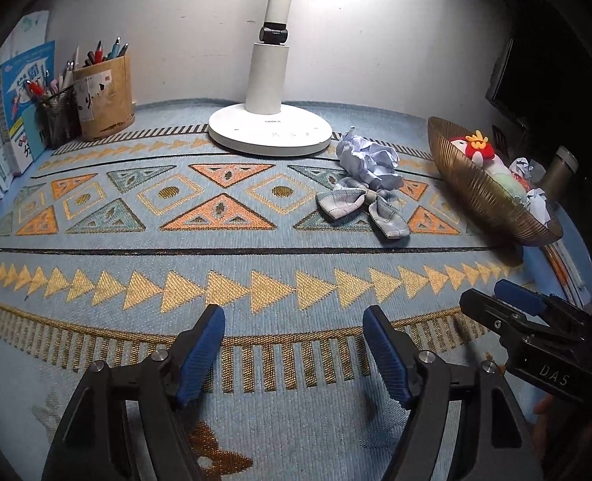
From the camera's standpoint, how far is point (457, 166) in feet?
0.671

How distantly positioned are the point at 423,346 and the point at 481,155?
21.2cm

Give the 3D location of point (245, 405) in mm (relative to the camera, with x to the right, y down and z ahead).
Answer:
(-24, 79, 91)

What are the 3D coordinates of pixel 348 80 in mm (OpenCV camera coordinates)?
(88, -266, 321)

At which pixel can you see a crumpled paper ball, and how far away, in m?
(371, 159), 0.197 m

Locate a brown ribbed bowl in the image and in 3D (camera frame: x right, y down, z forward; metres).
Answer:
[483,197], at (0.197, -0.046, 0.188)

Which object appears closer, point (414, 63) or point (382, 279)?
point (382, 279)

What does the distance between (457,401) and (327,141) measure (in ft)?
0.918

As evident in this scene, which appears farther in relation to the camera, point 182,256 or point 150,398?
point 182,256

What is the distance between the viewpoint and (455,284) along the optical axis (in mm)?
165

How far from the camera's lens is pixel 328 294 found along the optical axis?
142mm

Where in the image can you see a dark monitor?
[506, 86]

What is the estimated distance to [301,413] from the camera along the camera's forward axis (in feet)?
0.304

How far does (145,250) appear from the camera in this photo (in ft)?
0.452

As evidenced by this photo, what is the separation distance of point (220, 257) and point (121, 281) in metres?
0.069

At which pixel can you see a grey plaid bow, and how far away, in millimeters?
(389,219), 182 millimeters

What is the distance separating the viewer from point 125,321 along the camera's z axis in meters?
0.104

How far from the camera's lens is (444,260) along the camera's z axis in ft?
0.593

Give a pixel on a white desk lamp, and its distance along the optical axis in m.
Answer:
(269, 128), 0.250 m

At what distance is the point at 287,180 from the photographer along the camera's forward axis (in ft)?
0.701

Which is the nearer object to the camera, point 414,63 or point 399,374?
point 399,374

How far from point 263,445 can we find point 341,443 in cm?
3.8
